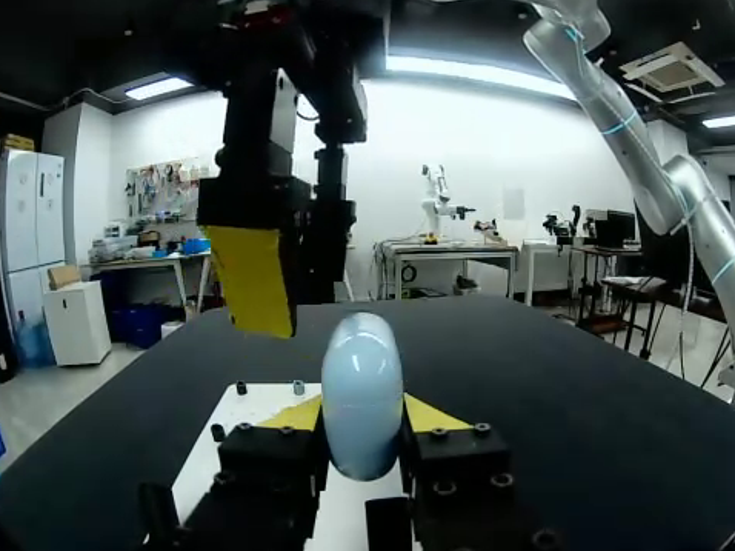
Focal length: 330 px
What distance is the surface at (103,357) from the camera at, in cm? 194.0 centimeters.
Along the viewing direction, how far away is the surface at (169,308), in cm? 250.6 centimeters.
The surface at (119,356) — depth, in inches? 79.3 inches.
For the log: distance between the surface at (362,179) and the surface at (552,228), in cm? 188.3 centimeters.
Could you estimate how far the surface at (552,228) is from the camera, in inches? 106.2 inches.
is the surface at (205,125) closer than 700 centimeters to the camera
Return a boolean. True
